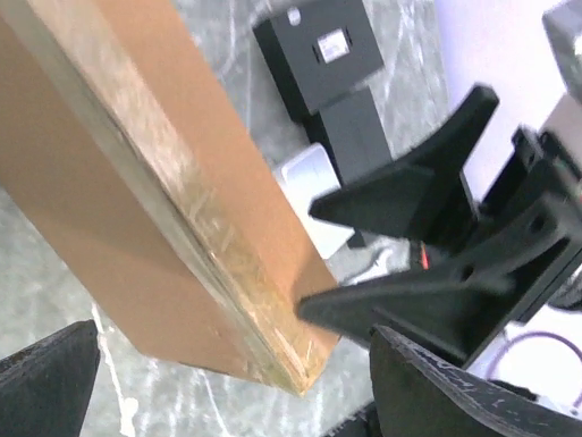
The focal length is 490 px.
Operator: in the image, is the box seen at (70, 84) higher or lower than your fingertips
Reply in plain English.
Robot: In the image, the box seen at (70, 84) appears higher than the fingertips.
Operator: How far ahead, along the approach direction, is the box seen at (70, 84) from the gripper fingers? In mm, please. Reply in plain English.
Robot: Projected onto the approach axis, the distance from the fingertips to the box seen at (70, 84) comes to 94 millimeters.
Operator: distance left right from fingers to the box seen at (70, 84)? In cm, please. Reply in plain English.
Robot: The lateral move that lines the hand up with the box seen at (70, 84) is 6.5 centimeters left.
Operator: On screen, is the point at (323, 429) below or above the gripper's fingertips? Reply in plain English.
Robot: The point at (323, 429) appears below the gripper's fingertips in the picture.
